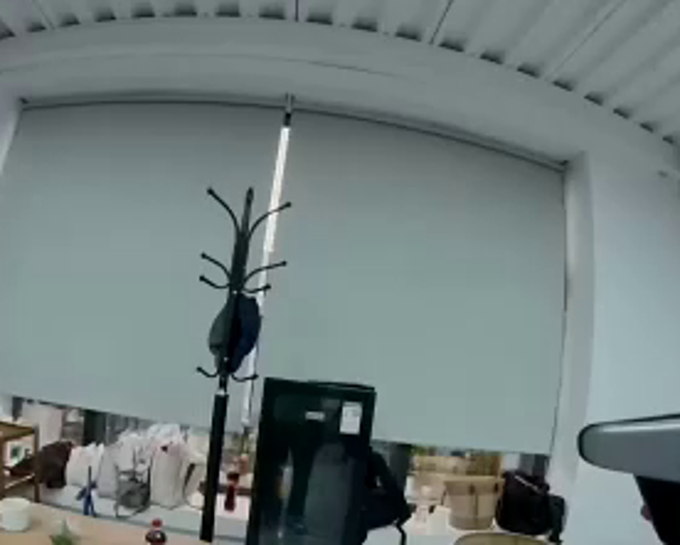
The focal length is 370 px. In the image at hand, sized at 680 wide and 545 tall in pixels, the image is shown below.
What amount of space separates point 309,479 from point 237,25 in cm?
223.8

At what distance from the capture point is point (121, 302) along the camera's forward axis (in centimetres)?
171.6

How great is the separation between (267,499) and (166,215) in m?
1.50

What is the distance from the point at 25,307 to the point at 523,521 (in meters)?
2.90

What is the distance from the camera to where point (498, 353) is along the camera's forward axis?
194.3 cm

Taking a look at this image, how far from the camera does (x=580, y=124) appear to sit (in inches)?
81.96

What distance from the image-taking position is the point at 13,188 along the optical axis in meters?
1.79

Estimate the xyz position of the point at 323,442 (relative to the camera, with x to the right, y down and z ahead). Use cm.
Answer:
(-4.7, 56.0, 113.8)

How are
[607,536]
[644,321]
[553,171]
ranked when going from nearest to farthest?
1. [607,536]
2. [644,321]
3. [553,171]

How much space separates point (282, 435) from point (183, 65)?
2.00 metres

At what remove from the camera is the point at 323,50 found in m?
1.92

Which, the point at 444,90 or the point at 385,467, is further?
the point at 444,90

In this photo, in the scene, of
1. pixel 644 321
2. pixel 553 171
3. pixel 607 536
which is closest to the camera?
pixel 607 536

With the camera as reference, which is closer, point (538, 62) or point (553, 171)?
point (538, 62)

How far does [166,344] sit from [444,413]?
1476 millimetres

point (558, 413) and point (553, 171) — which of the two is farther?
point (553, 171)

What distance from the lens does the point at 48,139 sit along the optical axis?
1907 mm

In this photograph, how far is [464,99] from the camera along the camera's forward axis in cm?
208.9

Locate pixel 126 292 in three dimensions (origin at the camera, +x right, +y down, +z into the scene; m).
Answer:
(-1.084, 0.062, 1.734)

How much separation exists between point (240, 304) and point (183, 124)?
1.33 metres

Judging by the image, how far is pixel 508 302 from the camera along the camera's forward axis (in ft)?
6.67

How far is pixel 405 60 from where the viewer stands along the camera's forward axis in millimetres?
1983

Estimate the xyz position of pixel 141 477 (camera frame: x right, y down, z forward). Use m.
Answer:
(-0.893, 0.888, 1.342)
